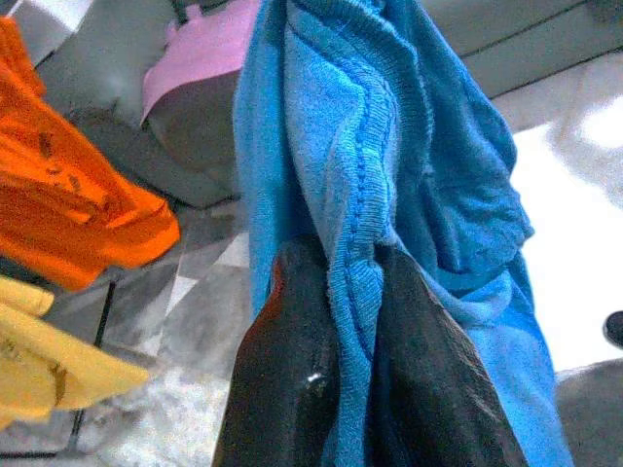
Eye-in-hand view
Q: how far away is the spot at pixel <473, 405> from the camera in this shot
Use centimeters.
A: Estimated at 5.5 cm.
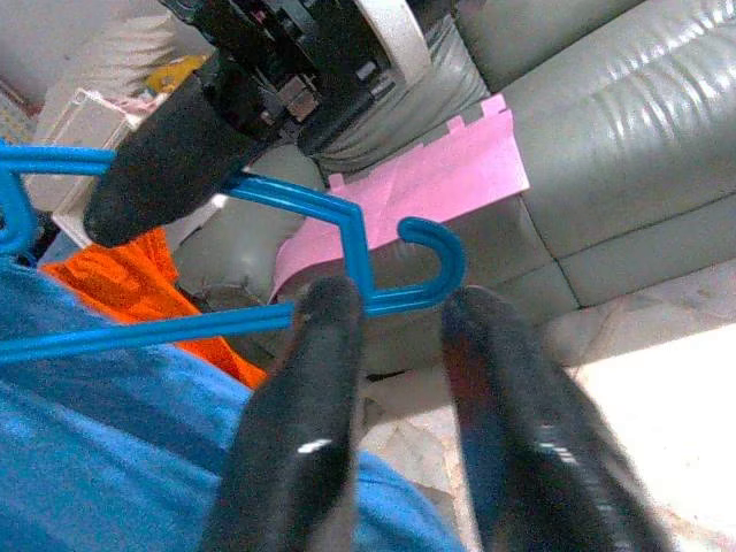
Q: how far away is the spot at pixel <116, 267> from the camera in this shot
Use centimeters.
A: Estimated at 85.2 cm.
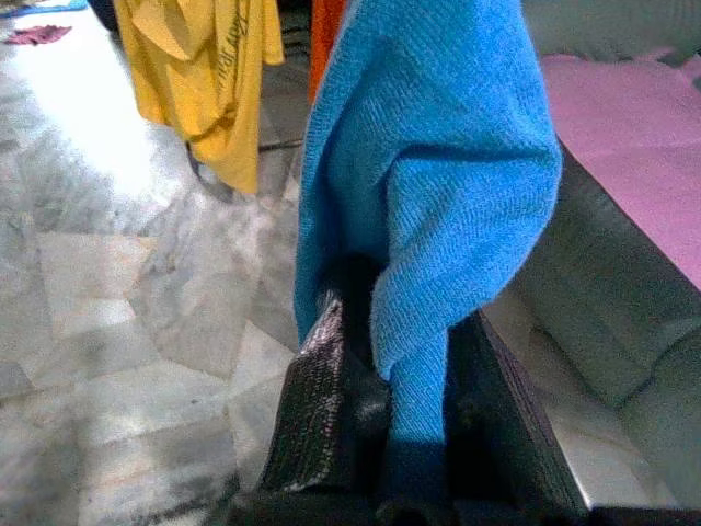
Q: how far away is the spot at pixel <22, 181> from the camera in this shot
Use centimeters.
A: Estimated at 132.3 cm.
